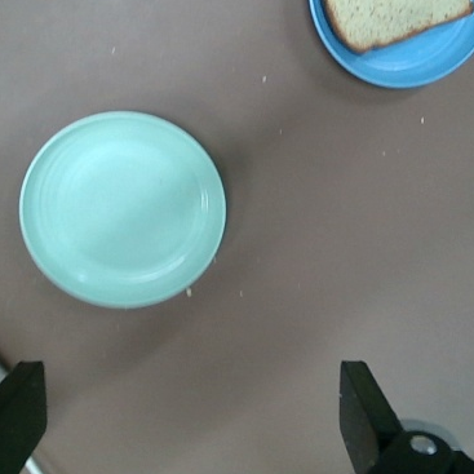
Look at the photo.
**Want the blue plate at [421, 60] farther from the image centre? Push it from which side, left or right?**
Left

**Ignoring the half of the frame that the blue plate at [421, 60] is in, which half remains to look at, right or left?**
Left

